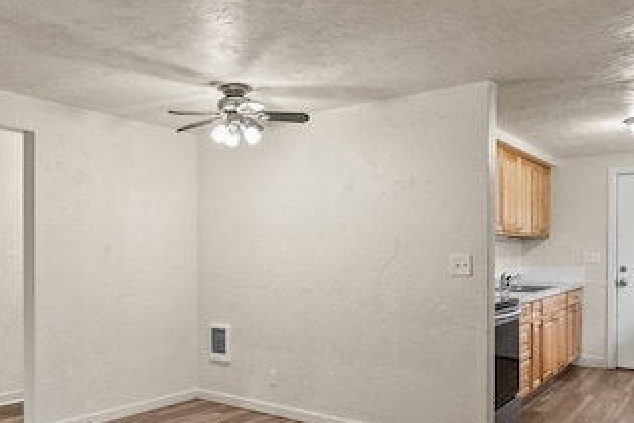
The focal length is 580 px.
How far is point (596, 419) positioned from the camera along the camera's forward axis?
466 centimetres

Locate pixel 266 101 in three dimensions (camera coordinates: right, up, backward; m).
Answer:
(-0.38, 0.78, -4.30)

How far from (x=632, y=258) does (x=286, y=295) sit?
4.14 m

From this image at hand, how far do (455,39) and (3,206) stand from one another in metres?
4.17

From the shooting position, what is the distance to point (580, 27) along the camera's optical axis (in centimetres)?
299

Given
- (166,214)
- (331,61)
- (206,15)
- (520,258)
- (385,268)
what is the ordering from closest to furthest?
(206,15) → (331,61) → (385,268) → (166,214) → (520,258)

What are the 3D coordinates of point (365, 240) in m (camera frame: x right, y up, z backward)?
(0.35, -0.23, -4.36)

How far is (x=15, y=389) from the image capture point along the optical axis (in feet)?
16.6

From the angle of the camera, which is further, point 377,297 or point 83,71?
point 377,297

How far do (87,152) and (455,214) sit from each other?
111 inches

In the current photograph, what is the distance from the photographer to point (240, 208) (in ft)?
16.7

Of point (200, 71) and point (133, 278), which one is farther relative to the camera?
point (133, 278)

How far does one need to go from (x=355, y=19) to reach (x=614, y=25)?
1.25 meters

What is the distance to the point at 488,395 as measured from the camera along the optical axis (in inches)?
148

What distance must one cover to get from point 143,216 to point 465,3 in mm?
3226

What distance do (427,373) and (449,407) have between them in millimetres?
263

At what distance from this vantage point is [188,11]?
8.88 ft

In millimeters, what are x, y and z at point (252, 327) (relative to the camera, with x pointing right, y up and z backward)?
(-563, -1008, -4947)

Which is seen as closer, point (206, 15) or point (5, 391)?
point (206, 15)

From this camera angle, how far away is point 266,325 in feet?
15.9

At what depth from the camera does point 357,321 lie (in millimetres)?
4363

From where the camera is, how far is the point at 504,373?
4.19 m

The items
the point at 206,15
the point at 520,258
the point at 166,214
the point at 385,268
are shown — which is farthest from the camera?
the point at 520,258
